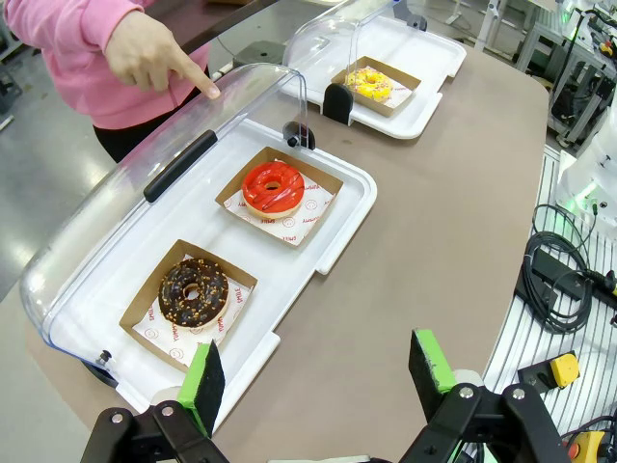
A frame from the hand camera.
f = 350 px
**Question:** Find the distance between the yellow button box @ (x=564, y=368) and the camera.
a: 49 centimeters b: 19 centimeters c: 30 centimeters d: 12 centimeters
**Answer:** a

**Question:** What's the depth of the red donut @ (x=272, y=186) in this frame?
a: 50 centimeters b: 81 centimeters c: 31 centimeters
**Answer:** a

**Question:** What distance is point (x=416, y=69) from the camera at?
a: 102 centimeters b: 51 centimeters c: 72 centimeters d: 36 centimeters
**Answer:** c

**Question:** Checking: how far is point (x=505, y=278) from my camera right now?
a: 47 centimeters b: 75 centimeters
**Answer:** a

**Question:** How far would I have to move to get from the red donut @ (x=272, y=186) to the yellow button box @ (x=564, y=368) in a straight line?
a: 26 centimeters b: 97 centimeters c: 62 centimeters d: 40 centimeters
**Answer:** c

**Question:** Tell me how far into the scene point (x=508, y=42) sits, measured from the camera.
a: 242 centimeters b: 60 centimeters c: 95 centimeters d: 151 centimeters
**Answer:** a

